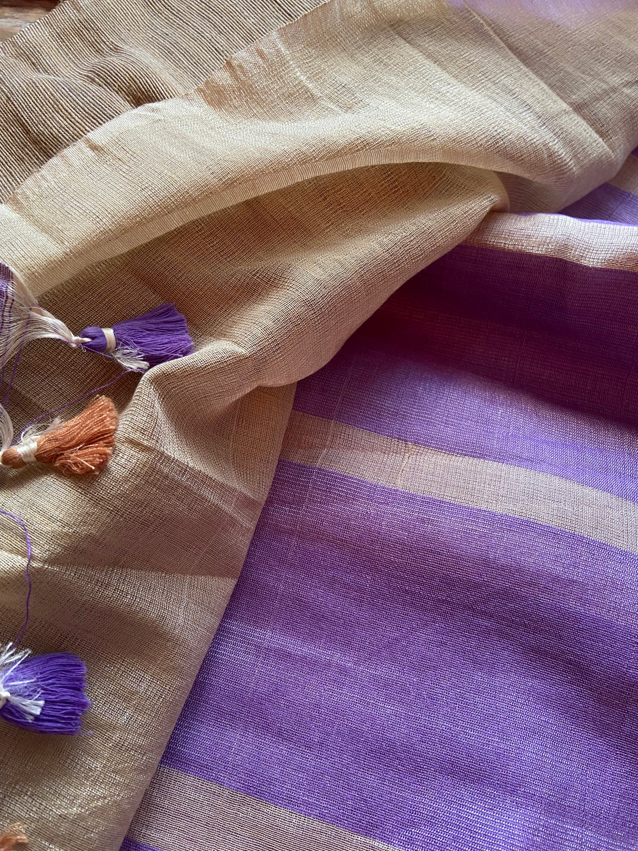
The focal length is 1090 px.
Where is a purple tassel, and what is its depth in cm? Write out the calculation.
Position in the image: (143, 338)
Opposite edges: (82, 345), (188, 334)
Size in pixels = sqrt((188 - 82)**2 + (345 - 334)**2) = 107 px
Actual size ~ 3.0 cm
Distance = focal length * actual size / size in pixels = 1090 * 3.0 / 107 = 30.6 cm
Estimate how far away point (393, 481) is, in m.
0.343
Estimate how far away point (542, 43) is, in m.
0.369
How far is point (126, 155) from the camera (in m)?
0.311
